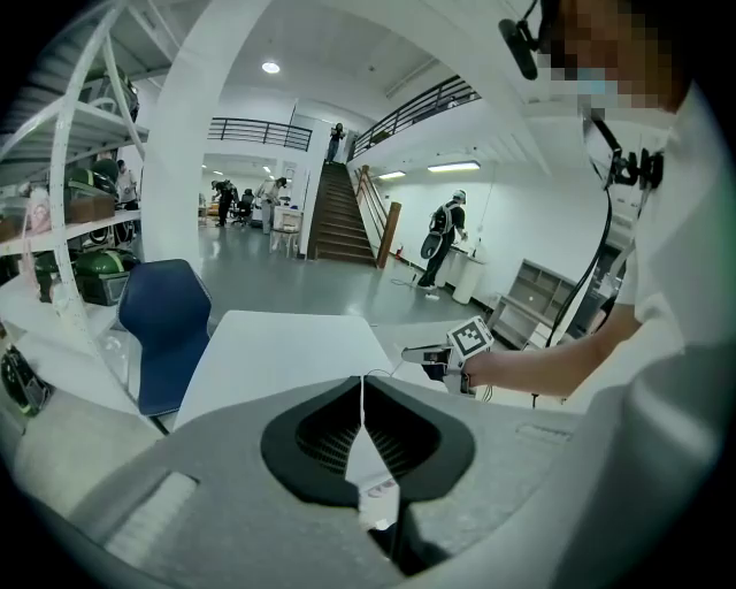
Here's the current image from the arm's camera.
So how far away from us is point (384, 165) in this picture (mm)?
4044 mm
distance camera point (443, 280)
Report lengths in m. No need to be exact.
3.13 m
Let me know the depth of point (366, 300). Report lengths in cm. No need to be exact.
205 cm
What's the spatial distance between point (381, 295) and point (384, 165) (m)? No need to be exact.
3.89 m
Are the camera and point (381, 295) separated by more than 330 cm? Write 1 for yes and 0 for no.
0
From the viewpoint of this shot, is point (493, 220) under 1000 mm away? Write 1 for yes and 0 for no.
0
